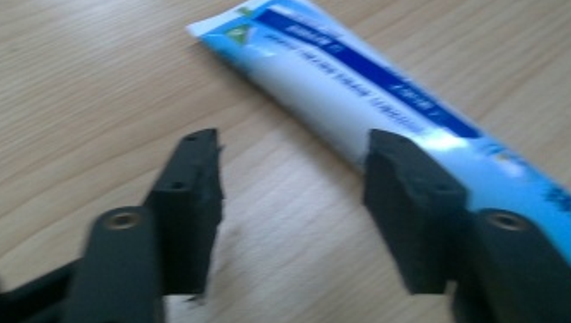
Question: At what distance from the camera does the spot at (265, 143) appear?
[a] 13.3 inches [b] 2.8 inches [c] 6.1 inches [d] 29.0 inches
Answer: c

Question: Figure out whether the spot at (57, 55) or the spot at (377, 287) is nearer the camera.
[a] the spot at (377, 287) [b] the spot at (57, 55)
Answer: a

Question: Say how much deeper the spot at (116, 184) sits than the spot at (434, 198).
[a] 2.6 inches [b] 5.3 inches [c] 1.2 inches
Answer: a

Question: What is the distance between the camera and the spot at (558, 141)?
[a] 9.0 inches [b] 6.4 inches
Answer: b

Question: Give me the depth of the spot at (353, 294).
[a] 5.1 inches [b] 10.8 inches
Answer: a

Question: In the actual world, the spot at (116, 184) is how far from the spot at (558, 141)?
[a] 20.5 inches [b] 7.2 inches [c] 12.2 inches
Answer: b

